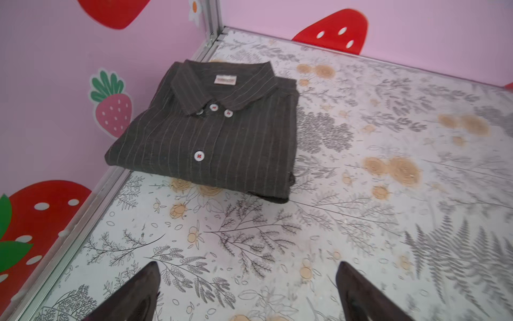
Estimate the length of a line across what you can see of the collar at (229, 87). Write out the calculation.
Real size ≈ 15.7 cm
Edges: (171, 86), (272, 89)
Apparent size = sqrt((272 - 171)^2 + (89 - 86)^2) = 101 px
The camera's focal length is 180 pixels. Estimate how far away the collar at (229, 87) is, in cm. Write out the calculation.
Distance = focal length * real size / apparent size = 180 * 15.7 / 101 = 28.0 cm
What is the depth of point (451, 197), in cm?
24.2
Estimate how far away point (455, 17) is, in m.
0.32
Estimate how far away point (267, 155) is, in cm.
22.0
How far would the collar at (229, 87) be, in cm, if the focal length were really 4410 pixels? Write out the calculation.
Distance = focal length * real size / apparent size = 4410 * 15.7 / 101 = 685.5 cm
